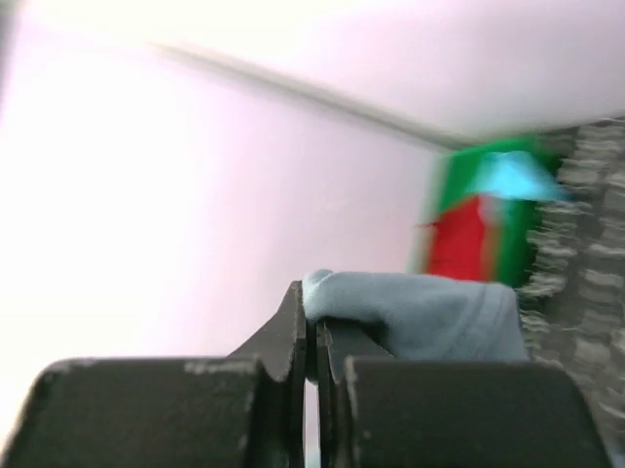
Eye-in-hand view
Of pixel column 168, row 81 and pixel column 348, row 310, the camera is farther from pixel column 168, row 81.
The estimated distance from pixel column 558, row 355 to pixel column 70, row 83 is 92 cm.
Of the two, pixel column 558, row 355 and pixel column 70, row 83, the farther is pixel column 70, row 83.
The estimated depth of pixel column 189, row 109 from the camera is 73 cm.
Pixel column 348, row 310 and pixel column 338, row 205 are 74 cm apart.
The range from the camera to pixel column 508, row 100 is 60 cm.
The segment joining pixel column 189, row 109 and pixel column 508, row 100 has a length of 56 cm.
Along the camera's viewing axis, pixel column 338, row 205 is 83 cm out.
